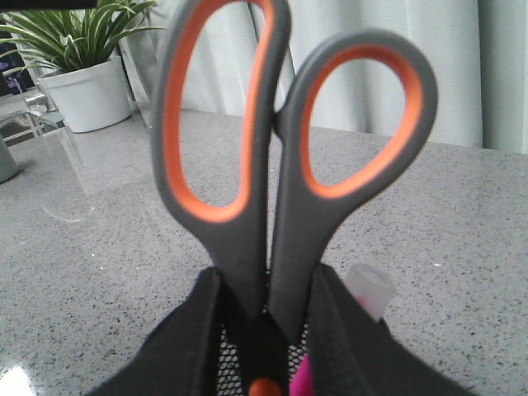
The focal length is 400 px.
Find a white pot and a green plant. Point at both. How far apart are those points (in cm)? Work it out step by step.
White pot: at (91, 98), depth ≈ 85.6 cm
Green plant: at (64, 41), depth ≈ 81.3 cm
Offset in the image plane ≈ 10.9 cm
Depth offset = 85.6 - 81.3 = 4.3 cm
Distance = sqrt(offset in the image plane^2 + depth offset^2) = sqrt(10.9^2 + 4.3^2) = 11.7 cm
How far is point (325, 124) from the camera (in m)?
0.605
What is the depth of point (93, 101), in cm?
86.0
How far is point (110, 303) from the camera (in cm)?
33.0
